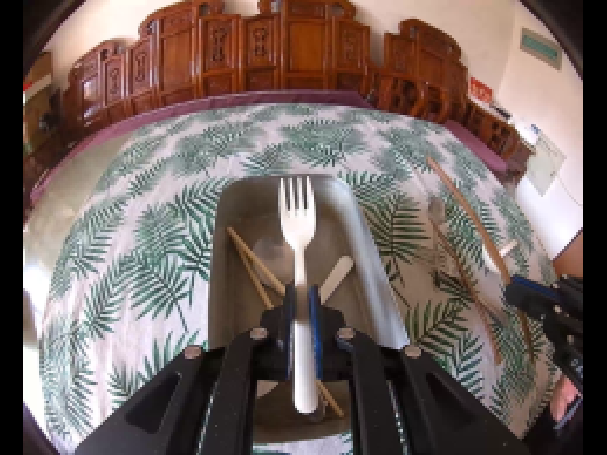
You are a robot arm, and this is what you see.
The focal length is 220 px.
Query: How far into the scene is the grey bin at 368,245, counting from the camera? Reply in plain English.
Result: The depth at the grey bin at 368,245 is 168 millimeters.
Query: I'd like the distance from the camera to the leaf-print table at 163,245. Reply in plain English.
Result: The leaf-print table at 163,245 is at a depth of 205 millimeters.
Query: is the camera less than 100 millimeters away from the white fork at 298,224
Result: No.
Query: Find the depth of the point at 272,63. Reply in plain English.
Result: The photo places the point at 272,63 at a depth of 825 millimeters.
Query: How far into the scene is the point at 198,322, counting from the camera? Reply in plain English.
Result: The depth at the point at 198,322 is 161 millimeters.
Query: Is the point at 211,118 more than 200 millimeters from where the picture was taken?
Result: Yes.
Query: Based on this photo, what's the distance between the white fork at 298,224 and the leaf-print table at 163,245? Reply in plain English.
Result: The actual distance between the white fork at 298,224 and the leaf-print table at 163,245 is close to 161 millimeters.
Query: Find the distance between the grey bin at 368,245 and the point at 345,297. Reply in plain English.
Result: The estimated distance from the point at 345,297 to the grey bin at 368,245 is 51 millimeters.
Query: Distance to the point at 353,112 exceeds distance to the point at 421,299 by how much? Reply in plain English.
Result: The depth gap between the point at 421,299 and the farther point at 353,112 is 286 millimeters.
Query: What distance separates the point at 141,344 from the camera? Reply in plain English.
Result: The point at 141,344 has a depth from the camera of 138 millimeters.
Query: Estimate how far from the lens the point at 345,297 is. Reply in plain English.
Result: Measured from the camera, the point at 345,297 is 183 millimeters away.
